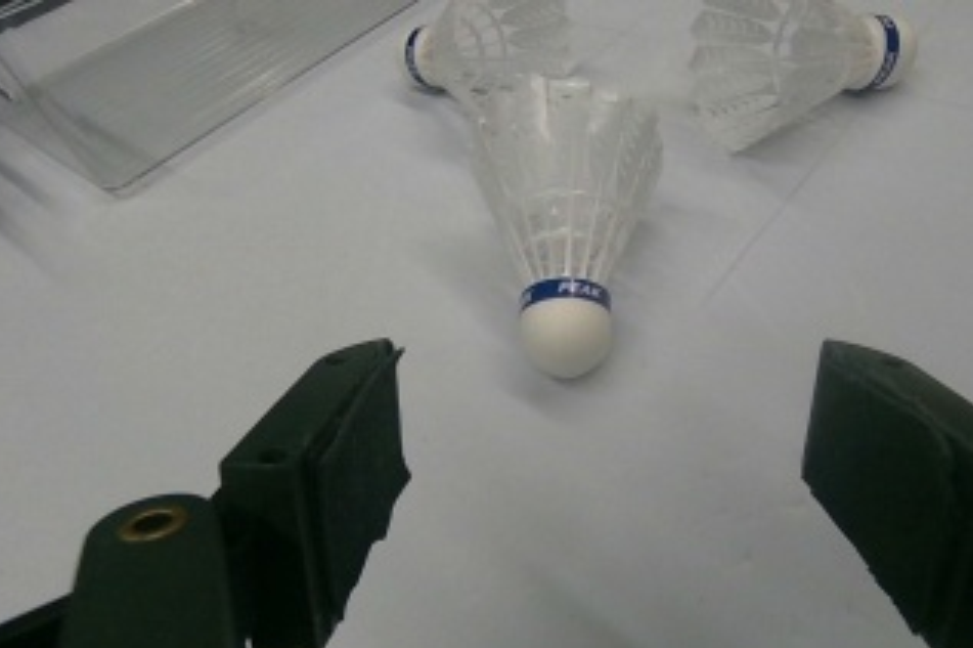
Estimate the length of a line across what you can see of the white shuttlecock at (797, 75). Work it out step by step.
Real size ≈ 7.7 cm
Endpoints: (695, 75), (903, 75)
Size in pixels = 903 - 695 = 208 px
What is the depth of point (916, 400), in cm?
8.1
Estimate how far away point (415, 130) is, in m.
0.289
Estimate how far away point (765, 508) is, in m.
0.162
